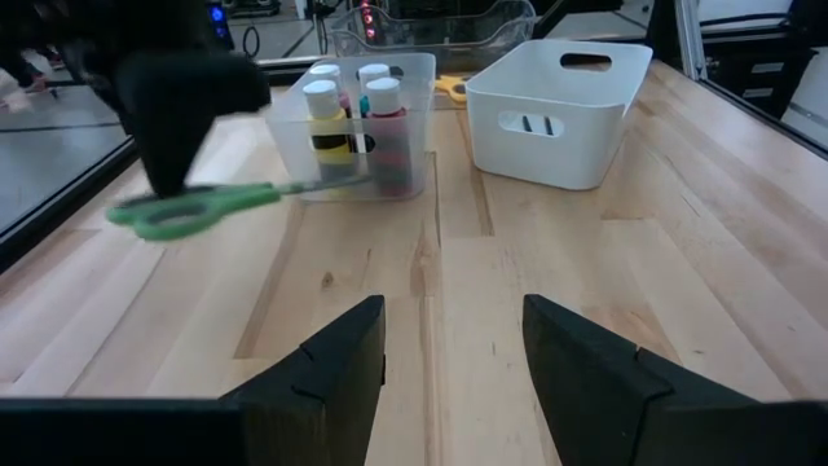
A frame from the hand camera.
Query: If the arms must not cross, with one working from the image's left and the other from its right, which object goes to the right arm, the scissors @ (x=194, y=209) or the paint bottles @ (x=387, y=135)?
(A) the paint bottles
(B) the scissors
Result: (A)
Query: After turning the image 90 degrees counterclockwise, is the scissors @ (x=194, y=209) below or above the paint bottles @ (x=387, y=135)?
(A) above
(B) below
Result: (B)
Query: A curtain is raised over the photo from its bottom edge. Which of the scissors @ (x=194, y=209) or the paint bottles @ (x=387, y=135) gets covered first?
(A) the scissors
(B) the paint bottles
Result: (A)
